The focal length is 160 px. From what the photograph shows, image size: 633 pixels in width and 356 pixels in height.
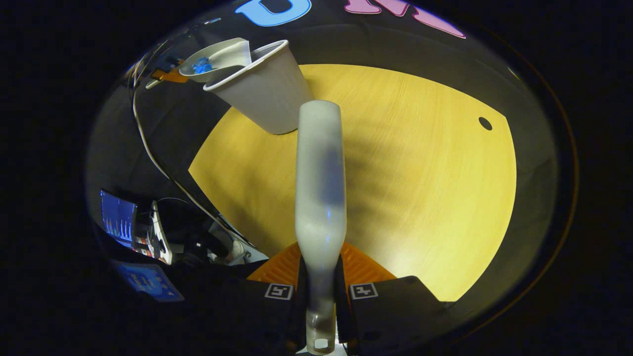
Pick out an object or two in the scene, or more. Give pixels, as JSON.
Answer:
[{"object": "dustpan", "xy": [219, 56]}, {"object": "screen", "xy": [118, 217]}, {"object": "bin", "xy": [264, 91]}, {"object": "yellow wooden desktop", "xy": [420, 188]}]

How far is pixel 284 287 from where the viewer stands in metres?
0.065

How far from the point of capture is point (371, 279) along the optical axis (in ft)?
0.255
